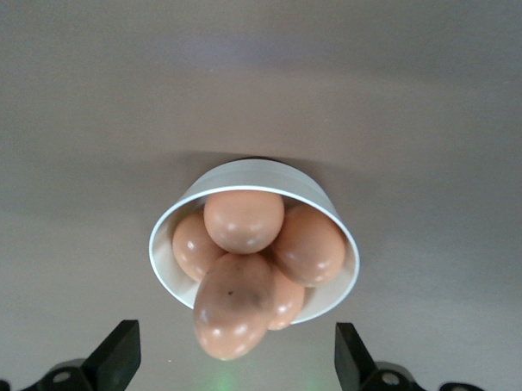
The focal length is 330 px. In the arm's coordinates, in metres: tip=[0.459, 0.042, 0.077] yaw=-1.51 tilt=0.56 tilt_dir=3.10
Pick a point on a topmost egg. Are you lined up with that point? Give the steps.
Topmost egg: at (235, 303)
Where the gripper would land: (240, 329)
Offset right in the image ~ -0.002 m
Offset up in the image ~ 0.017 m
Image right, in the arm's axes = (cos(yaw), sin(yaw)) = (cos(-1.51), sin(-1.51)) = (0.061, -0.998)
Image up, in the arm's axes = (-sin(yaw), cos(yaw)) = (0.998, 0.061)
Move = offset right * image right + offset up * image up = -0.002 * (0.061, -0.998) + 0.017 * (0.998, 0.061) = (0.017, 0.003) m
Goal = tip + move = (0.459, 0.042) + (0.017, 0.003) = (0.476, 0.045) m
Length of the move = sqrt(0.017**2 + 0.003**2) = 0.017 m
Lined up (within 0.02 m)? 0.017 < 0.02, so yes
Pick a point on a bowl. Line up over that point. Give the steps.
Bowl: at (329, 207)
Where the gripper would land: (240, 329)
Offset right in the image ~ 0.044 m
Offset up in the image ~ 0.039 m
Image right, in the arm's axes = (cos(yaw), sin(yaw)) = (cos(-1.51), sin(-1.51)) = (0.061, -0.998)
Image up, in the arm's axes = (-sin(yaw), cos(yaw)) = (0.998, 0.061)
Move = offset right * image right + offset up * image up = 0.044 * (0.061, -0.998) + 0.039 * (0.998, 0.061) = (0.042, -0.042) m
Goal = tip + move = (0.459, 0.042) + (0.042, -0.042) = (0.501, 0.000) m
Length of the move = sqrt(0.042**2 + (-0.042)**2) = 0.059 m
Lined up already (within 0.02 m)? 0.059 >= 0.02, so no
